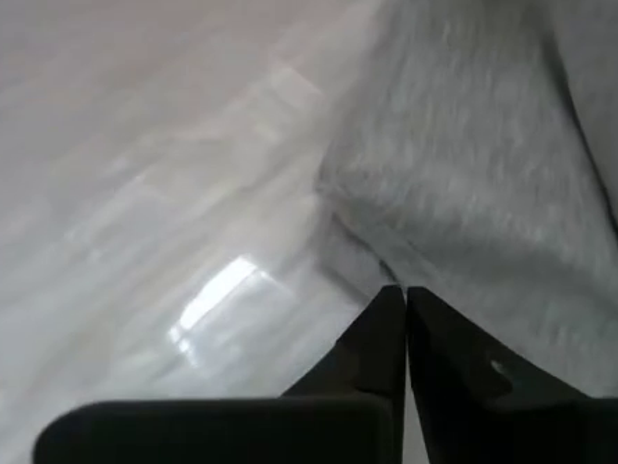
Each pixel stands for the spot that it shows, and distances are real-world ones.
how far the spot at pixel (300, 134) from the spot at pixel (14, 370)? About 9.9 centimetres
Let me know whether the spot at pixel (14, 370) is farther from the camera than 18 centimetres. No
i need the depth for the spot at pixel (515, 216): About 14.3 centimetres
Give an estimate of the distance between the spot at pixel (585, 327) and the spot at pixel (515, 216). About 4.2 centimetres
